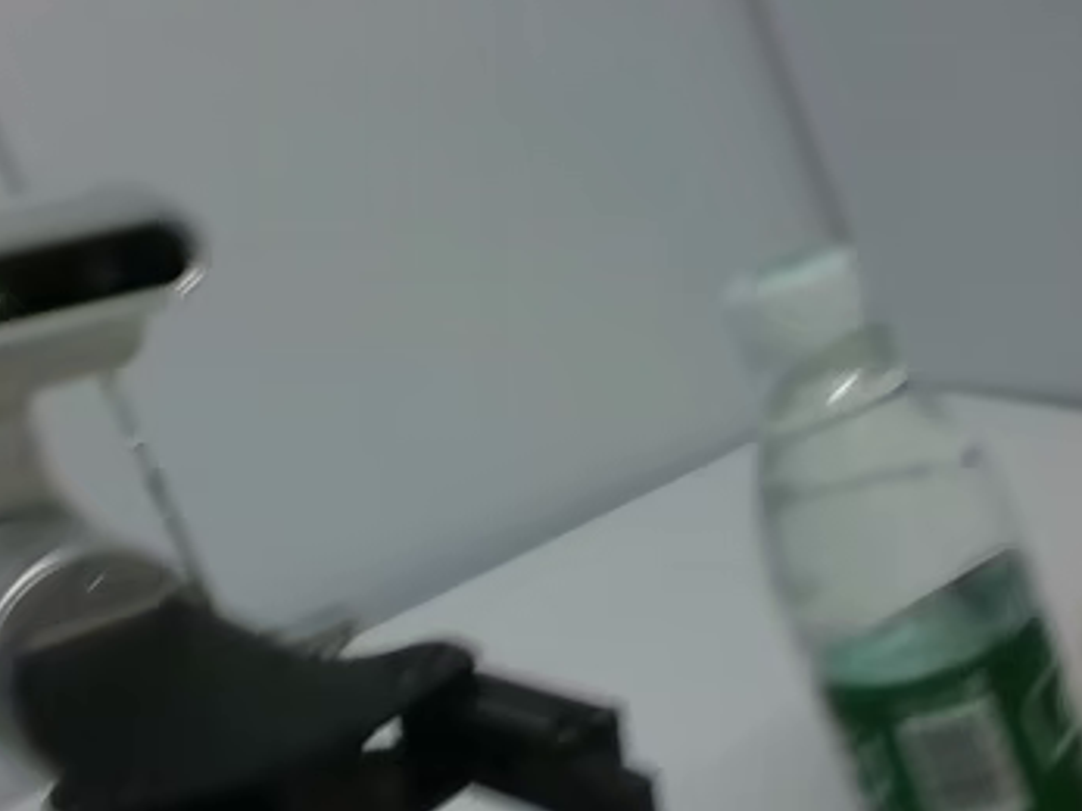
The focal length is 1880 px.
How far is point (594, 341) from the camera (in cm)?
90.7
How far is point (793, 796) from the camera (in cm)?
57.7
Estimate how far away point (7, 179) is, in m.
0.811
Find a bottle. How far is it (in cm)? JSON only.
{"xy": [890, 547], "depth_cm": 43.7}
